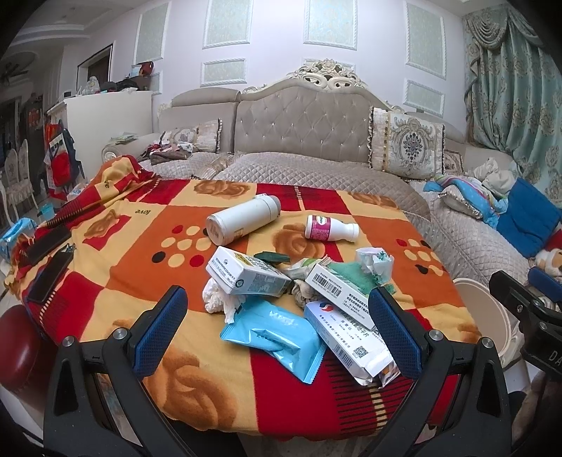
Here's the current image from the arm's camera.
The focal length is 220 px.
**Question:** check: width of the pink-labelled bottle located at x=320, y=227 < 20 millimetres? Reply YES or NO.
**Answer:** NO.

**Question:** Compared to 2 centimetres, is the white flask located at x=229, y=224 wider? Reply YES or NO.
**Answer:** YES.

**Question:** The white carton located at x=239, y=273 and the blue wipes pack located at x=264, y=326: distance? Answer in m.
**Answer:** 0.076 metres.

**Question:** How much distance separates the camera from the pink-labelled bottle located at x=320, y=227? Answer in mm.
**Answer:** 425 millimetres.

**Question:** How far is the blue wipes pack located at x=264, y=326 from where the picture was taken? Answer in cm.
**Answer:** 23.8 centimetres.

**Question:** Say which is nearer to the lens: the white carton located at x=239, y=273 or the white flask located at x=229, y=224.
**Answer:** The white carton.

